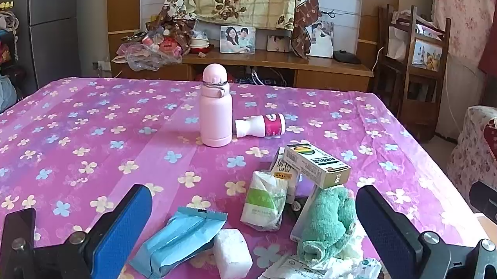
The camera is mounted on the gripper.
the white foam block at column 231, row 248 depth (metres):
0.234
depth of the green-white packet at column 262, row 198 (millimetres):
312
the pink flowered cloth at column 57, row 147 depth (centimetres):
43.2
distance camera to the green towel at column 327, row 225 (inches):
9.2
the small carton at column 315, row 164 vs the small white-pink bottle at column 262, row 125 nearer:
small carton
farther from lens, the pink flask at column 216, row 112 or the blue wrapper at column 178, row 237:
pink flask
